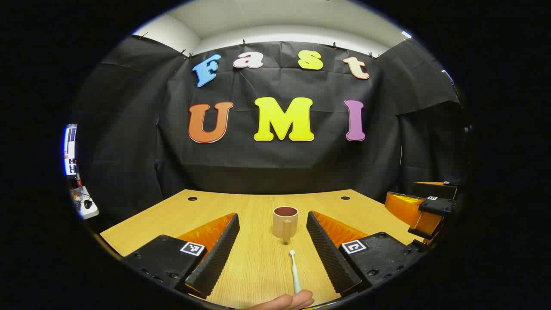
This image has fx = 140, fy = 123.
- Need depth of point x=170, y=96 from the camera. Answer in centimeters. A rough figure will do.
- 66 centimeters
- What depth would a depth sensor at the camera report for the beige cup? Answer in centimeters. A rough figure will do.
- 30 centimeters
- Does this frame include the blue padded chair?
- No
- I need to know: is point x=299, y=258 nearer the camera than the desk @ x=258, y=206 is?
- Yes
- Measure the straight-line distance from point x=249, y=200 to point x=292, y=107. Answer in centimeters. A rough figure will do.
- 60 centimeters
